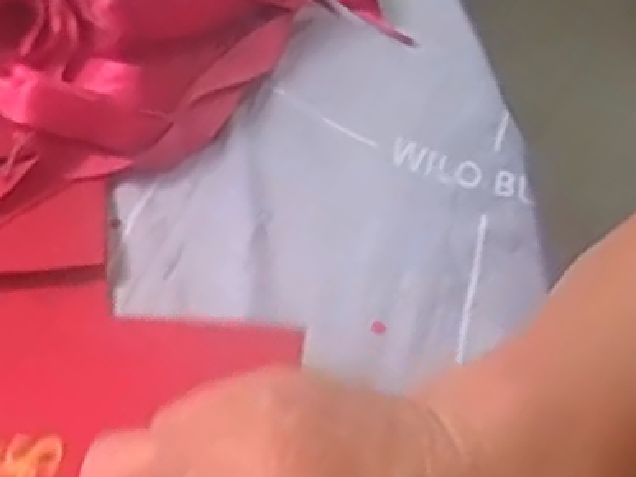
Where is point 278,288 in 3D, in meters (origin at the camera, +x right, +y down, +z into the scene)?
(-0.017, 0.021, 0.396)

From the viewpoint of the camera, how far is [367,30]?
51.2 centimetres

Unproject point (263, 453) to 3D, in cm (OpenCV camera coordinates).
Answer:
(-1.3, 4.9, 22.1)

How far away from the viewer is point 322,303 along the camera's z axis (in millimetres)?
392

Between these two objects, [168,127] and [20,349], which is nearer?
[20,349]

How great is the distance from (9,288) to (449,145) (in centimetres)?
21.6

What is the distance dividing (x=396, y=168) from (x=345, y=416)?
9.02 inches

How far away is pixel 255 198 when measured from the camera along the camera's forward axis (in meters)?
0.42

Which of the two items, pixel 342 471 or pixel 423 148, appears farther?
pixel 423 148

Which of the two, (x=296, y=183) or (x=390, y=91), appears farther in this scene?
(x=390, y=91)

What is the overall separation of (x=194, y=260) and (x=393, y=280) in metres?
0.08

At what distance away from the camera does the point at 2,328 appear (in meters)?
0.35

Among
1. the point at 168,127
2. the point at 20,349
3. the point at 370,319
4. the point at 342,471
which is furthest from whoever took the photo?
the point at 168,127

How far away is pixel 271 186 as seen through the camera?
428 mm

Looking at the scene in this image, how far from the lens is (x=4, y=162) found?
41.1 centimetres

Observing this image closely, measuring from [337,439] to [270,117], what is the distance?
0.25 m

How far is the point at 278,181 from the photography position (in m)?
0.43

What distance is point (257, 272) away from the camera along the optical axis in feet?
1.31

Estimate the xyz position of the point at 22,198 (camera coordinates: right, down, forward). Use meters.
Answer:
(-0.127, -0.017, 0.397)

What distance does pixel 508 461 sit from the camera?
0.25 m

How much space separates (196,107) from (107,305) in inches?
4.49

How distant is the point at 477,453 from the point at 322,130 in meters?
0.24

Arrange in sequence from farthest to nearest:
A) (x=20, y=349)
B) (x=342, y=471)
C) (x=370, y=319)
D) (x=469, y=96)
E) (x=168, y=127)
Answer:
(x=469, y=96), (x=168, y=127), (x=370, y=319), (x=20, y=349), (x=342, y=471)
